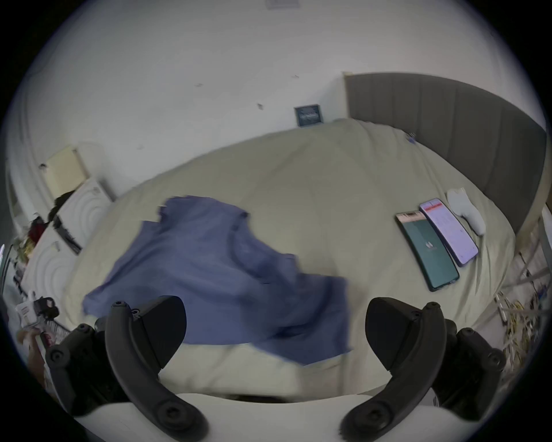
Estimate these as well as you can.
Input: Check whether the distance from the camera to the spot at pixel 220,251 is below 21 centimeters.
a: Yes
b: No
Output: b
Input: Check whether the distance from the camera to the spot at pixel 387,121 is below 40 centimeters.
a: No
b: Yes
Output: a
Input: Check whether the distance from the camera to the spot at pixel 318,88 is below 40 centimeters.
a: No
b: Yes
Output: a
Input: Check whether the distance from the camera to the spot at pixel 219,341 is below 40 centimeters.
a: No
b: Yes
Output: b
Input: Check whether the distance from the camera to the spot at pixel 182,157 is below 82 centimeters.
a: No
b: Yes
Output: a
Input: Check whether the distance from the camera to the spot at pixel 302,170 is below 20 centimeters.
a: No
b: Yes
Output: a
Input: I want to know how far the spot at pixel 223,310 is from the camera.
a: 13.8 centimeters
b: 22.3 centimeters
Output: b
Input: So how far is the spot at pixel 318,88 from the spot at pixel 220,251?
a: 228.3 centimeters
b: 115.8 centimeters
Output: b
